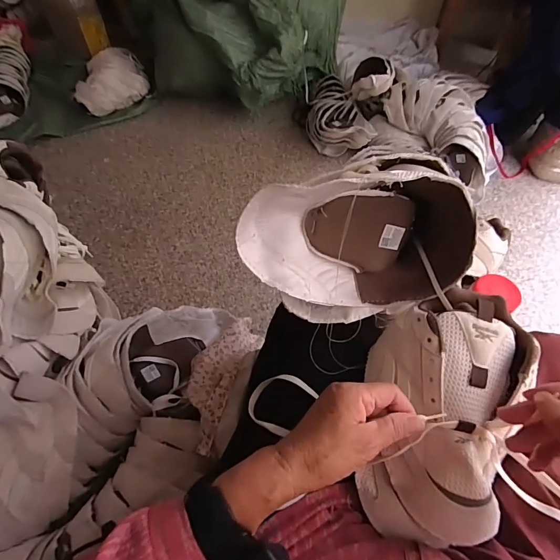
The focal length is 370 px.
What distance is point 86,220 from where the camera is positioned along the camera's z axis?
3.476 ft

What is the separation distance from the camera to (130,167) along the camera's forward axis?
1210mm

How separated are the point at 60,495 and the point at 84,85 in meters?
1.306

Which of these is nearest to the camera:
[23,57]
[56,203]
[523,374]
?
[523,374]

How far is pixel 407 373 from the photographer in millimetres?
352

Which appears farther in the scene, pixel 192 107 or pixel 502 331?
pixel 192 107

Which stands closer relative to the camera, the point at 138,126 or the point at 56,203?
the point at 56,203

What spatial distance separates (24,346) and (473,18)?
1880mm

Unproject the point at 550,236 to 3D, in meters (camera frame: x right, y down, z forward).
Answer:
(0.782, -0.127, 1.072)

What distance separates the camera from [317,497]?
348 mm

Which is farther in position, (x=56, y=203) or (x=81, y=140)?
(x=81, y=140)

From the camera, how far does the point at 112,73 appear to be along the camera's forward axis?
4.303ft

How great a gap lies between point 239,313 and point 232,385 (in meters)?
0.400

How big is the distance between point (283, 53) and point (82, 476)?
119.7 cm

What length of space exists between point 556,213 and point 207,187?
1067mm

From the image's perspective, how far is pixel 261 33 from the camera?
1174 millimetres

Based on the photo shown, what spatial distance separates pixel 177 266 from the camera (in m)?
0.992

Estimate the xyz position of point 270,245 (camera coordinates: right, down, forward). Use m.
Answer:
(-0.009, -0.033, 0.347)

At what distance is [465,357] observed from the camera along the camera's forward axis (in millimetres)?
337

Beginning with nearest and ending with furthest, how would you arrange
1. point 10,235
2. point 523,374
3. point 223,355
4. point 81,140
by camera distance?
point 523,374 → point 10,235 → point 223,355 → point 81,140

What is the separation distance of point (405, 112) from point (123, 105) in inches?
39.18

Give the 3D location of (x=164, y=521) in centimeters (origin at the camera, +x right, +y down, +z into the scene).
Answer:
(-8.5, 17.8, 27.2)

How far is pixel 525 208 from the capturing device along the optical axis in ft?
3.722
